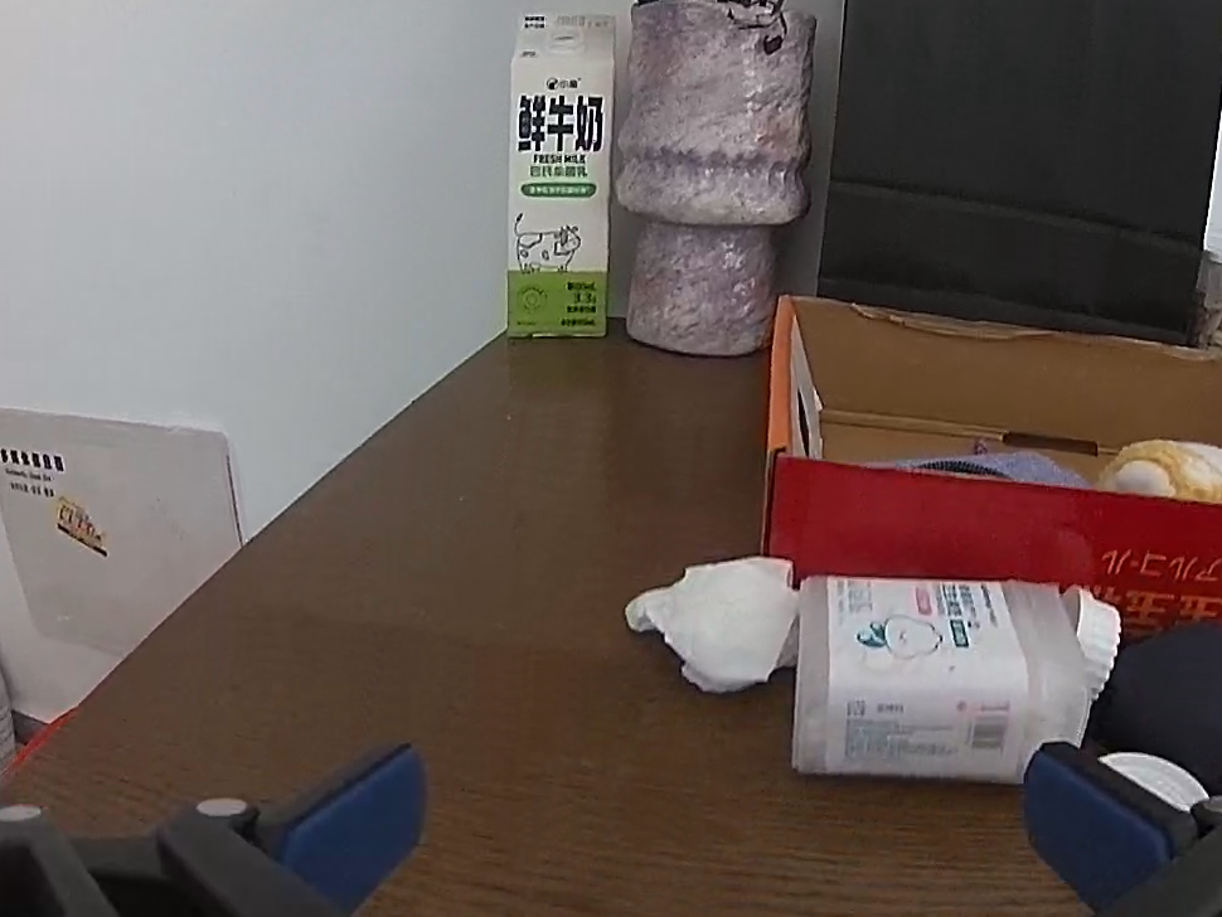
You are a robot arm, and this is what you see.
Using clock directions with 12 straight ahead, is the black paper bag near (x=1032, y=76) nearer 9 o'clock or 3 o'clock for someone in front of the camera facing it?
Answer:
9 o'clock
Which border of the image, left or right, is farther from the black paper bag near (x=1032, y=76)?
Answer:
Left
